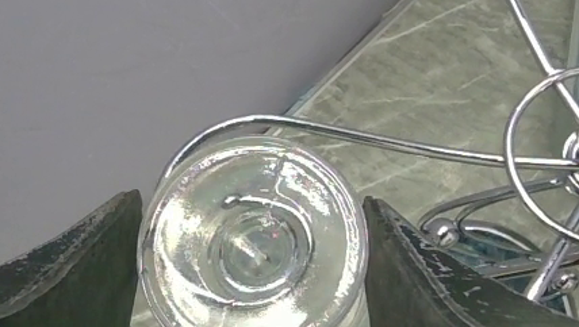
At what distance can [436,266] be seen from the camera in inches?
3.86

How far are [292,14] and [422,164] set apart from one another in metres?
0.169

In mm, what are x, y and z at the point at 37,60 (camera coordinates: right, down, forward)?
(-143, -59, 325)

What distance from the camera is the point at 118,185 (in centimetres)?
46.7

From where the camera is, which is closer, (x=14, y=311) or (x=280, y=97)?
(x=14, y=311)

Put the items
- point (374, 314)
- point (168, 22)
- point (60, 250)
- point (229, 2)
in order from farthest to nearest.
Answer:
1. point (229, 2)
2. point (168, 22)
3. point (374, 314)
4. point (60, 250)

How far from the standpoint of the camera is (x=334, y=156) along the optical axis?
521mm

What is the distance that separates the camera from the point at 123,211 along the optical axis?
0.126 meters

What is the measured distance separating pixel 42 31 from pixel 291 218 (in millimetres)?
239

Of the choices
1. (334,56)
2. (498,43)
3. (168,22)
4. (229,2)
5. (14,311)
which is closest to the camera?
(14,311)

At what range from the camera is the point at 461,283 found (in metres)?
0.091

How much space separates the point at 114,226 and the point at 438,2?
511 millimetres

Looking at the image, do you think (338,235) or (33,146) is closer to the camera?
(338,235)

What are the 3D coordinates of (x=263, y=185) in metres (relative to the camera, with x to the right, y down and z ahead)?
(-0.006, 0.005, 0.142)

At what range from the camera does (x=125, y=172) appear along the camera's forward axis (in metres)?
0.462

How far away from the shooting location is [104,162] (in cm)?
43.3

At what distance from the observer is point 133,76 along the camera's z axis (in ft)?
1.284

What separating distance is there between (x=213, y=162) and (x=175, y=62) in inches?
11.26

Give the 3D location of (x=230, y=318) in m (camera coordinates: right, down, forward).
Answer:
(-0.014, 0.036, 0.136)

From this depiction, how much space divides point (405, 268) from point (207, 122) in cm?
41.4

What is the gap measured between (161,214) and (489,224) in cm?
37.7

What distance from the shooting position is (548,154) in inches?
19.30

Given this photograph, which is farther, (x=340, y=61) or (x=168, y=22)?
(x=340, y=61)
